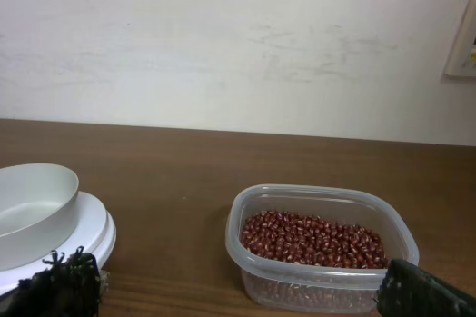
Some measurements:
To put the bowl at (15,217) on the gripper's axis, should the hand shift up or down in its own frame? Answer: down
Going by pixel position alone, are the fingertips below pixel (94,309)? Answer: no
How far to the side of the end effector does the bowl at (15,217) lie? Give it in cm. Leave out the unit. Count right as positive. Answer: -24.1
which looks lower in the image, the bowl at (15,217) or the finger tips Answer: the finger tips
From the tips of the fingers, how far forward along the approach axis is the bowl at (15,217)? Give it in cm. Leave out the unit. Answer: 18.1
